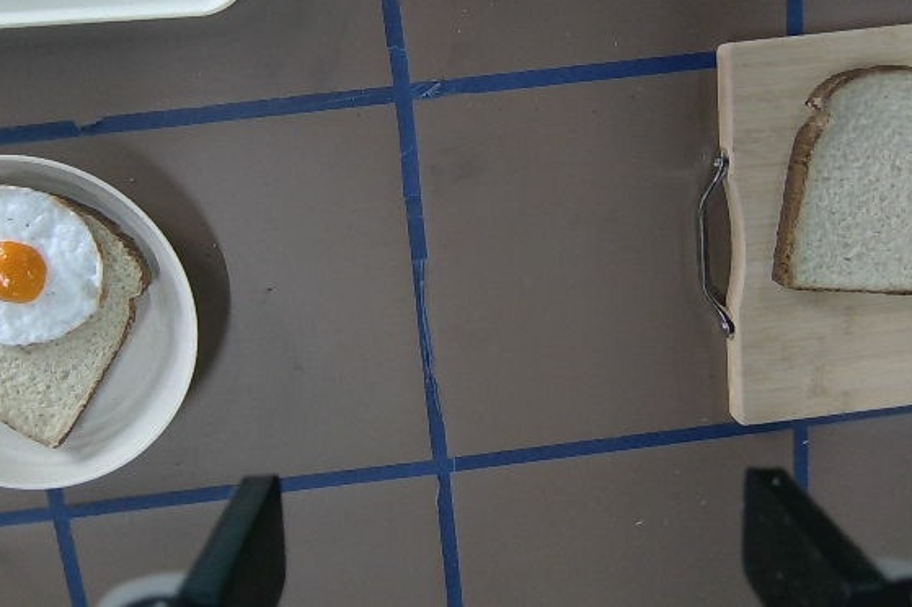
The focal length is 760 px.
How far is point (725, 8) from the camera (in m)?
0.450
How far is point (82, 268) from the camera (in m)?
0.430
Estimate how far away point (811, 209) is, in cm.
44.8
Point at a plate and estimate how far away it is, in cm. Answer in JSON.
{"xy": [142, 390], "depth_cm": 46.1}
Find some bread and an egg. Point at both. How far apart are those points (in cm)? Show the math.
Bread: at (881, 150), depth ≈ 44.4 cm
Egg: at (18, 256), depth ≈ 42.1 cm
Difference across the image ≈ 49.7 cm
Depth difference = 44.4 − 42.1 = 2.3 cm
Distance = √(difference across the image² + depth difference²) = √(49.7² + 2.3²) = 49.8 cm
